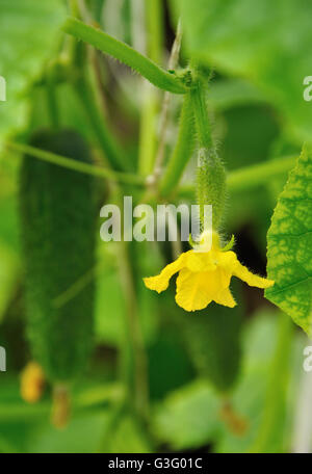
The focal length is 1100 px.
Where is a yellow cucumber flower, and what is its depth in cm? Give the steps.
Pixel: (205, 275)
Edge pixels: (145, 282), (274, 282)
Span in the image = 274 - 145 = 129 px
True span: about 3.9 cm
Depth = focal length * true span / span in the image = 1100 * 3.9 / 129 = 33.3 cm
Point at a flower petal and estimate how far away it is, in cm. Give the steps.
Pixel: (195, 289)
Edge pixels: (180, 306), (211, 271)
Span in the image = sqrt((211 - 180)^2 + (306 - 271)^2) = 47 px
True span: about 1.4 cm
Depth = focal length * true span / span in the image = 1100 * 1.4 / 47 = 32.8 cm
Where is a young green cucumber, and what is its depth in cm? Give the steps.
Pixel: (57, 255)
Edge pixels: (55, 132), (61, 382)
Span in the image = sqrt((61 - 55)^2 + (382 - 132)^2) = 250 px
True span: about 10.1 cm
Depth = focal length * true span / span in the image = 1100 * 10.1 / 250 = 44.4 cm
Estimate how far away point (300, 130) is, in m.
0.310
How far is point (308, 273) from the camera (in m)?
0.361
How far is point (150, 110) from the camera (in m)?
0.523
